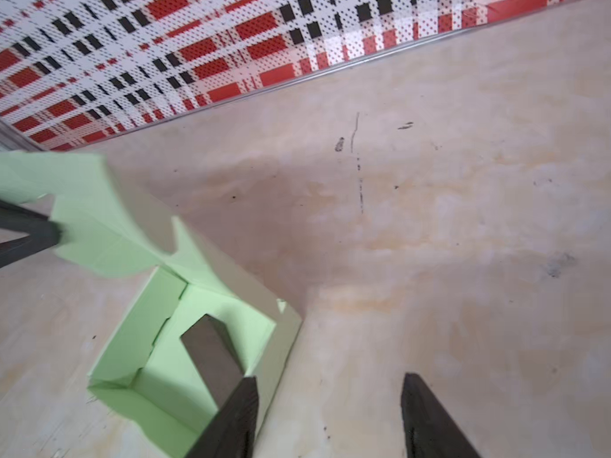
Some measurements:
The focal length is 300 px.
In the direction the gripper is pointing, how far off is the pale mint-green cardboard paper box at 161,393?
Approximately 0.11 metres.
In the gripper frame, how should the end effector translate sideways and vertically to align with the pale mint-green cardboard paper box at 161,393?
Left: 0.14 metres and down: 0.15 metres.
